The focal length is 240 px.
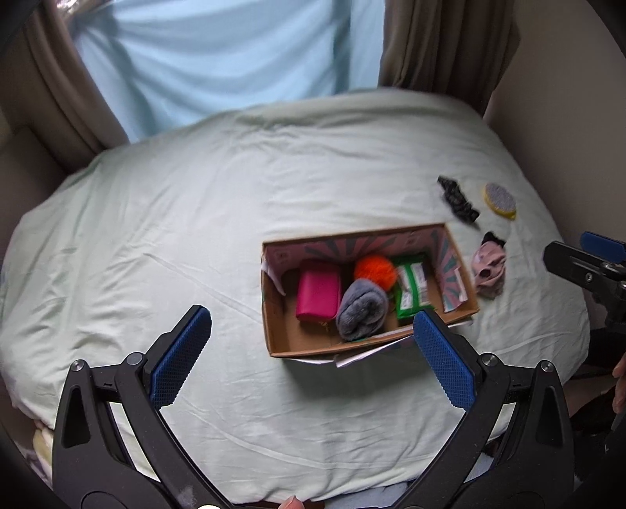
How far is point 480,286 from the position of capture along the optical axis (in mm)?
382

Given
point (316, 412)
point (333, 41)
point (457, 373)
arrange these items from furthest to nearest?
point (333, 41) > point (316, 412) > point (457, 373)

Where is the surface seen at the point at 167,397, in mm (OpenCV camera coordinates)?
(-54, 58, 63)

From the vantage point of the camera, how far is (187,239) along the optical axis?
48.1 cm

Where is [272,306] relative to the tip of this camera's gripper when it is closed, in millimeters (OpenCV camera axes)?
(-60, 58, 210)

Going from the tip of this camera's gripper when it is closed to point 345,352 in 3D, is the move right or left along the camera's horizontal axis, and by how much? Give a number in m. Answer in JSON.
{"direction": "right", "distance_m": 0.043}

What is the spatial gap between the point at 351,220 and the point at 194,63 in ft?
2.836

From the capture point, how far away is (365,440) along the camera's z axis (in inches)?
11.10

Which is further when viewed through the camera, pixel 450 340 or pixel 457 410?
pixel 457 410

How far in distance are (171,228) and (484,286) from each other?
688 millimetres

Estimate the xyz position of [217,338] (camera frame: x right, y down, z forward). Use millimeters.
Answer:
(-169, 169, 378)

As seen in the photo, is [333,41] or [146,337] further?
[333,41]

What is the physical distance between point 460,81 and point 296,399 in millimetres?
1214

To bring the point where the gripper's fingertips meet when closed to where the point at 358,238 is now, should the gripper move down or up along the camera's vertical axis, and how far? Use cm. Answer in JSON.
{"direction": "up", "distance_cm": 4.3}

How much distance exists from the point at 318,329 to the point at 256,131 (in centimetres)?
57.2

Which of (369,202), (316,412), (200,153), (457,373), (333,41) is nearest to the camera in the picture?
(457,373)

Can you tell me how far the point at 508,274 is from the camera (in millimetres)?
403

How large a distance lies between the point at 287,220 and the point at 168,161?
1.532ft

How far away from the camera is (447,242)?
37.1 cm

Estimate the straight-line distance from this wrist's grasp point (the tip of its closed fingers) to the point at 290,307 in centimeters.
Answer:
28.4

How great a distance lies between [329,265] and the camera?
0.405 meters

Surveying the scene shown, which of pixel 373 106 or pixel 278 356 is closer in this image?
pixel 278 356

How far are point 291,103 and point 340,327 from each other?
662 millimetres

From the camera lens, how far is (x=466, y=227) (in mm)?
471

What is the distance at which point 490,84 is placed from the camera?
2.079 feet

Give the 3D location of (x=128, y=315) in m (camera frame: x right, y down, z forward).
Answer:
(-0.400, 0.156, 0.391)

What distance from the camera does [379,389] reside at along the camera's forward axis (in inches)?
12.85
